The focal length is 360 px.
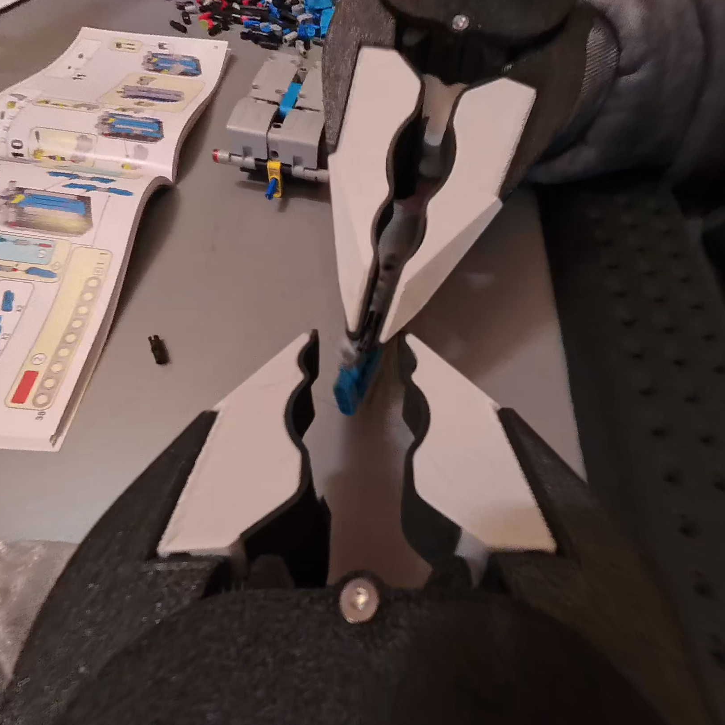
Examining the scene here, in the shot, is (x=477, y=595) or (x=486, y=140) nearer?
(x=477, y=595)

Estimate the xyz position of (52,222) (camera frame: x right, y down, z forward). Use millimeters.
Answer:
(-169, -77, 198)

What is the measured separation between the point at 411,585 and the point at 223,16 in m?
0.502

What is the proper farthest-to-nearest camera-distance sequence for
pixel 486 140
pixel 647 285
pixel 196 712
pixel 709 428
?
pixel 647 285 → pixel 709 428 → pixel 486 140 → pixel 196 712

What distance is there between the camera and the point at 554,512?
0.221 feet

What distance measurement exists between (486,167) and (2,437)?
0.227 meters

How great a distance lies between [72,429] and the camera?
0.164 meters

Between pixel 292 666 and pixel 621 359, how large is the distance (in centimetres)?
21.1

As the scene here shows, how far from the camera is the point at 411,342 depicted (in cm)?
12.3

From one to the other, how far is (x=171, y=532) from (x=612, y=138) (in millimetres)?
322

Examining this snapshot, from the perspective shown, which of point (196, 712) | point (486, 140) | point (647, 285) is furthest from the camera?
point (647, 285)

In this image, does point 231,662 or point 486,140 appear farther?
point 486,140

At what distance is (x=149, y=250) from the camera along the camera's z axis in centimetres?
21.7

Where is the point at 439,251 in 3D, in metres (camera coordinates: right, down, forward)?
(0.026, -0.037, 0.122)

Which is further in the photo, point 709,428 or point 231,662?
point 709,428

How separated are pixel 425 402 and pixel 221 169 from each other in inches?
9.81

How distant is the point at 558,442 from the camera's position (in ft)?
0.608

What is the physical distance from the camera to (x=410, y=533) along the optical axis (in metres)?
0.077

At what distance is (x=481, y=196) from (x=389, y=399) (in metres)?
0.103

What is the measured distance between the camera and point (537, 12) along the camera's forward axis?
0.401 ft

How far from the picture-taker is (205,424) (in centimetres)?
8.8

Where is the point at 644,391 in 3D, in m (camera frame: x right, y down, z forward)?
(0.143, 0.015, 0.181)

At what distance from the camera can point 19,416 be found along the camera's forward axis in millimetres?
162
